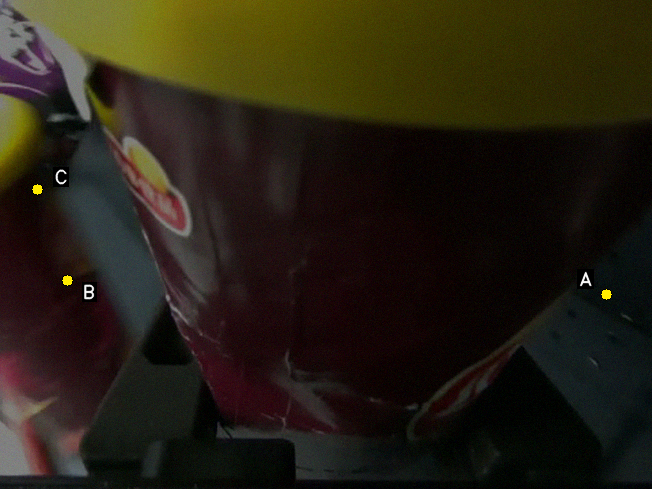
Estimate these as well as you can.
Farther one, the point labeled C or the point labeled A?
The point labeled A.
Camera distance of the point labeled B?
16.3 cm.
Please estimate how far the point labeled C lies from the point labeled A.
31.3 cm.
